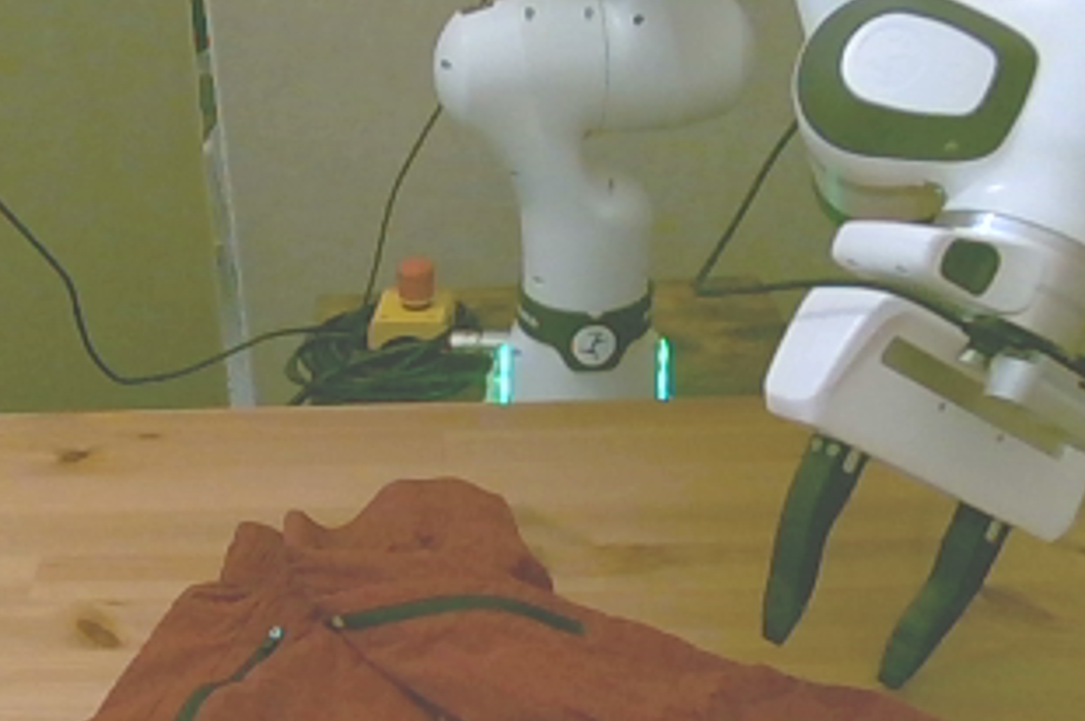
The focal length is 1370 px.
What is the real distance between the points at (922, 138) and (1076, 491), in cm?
20.1
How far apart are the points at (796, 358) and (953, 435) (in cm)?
9.4
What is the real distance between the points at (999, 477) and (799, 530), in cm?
10.9
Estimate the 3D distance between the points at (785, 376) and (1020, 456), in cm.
14.2
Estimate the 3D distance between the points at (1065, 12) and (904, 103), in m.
0.08
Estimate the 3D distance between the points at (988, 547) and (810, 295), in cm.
16.8
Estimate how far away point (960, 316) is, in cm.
62.4
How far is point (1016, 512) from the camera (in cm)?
68.4
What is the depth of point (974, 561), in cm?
69.0
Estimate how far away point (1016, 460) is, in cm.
67.4
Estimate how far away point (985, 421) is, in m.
0.66
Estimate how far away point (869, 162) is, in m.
0.66
